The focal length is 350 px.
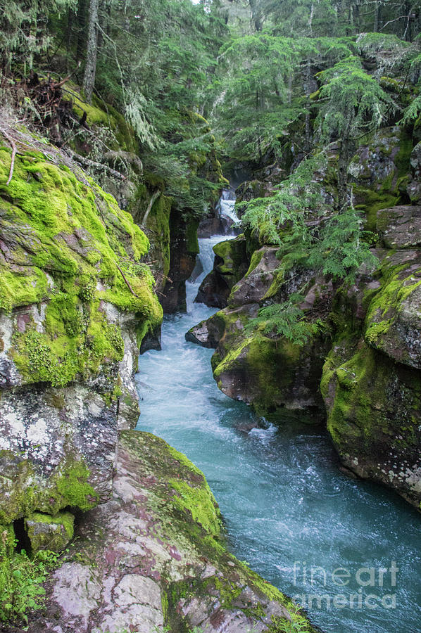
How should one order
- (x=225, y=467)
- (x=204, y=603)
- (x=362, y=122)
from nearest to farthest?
(x=204, y=603) → (x=225, y=467) → (x=362, y=122)

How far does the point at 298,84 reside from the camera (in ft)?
74.1

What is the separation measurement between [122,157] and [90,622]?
9.26 meters

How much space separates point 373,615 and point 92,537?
370 cm

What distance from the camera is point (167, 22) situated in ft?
39.4

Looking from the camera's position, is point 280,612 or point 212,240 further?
point 212,240

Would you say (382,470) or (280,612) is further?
(382,470)

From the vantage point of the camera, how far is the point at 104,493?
11.5 ft

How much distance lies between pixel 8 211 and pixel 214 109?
1841 centimetres

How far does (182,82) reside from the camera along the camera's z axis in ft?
43.1

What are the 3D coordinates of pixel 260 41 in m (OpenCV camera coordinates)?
(1.85, -10.08, 12.88)

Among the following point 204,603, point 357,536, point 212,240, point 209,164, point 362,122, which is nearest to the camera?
point 204,603

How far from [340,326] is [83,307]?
20.7ft

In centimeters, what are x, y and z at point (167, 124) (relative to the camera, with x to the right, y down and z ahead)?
(-154, -692, 1267)

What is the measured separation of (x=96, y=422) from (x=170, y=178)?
36.9 ft

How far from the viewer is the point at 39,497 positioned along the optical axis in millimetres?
3064

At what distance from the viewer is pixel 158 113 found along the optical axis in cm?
1147

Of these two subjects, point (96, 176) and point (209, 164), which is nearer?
point (96, 176)

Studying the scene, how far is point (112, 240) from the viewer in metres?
4.52

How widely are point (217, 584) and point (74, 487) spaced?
5.41 ft

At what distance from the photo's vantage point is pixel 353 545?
17.8 ft

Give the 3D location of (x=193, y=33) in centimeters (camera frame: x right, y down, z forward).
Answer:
(-65, -1070, 1326)

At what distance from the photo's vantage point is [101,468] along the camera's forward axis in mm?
3494
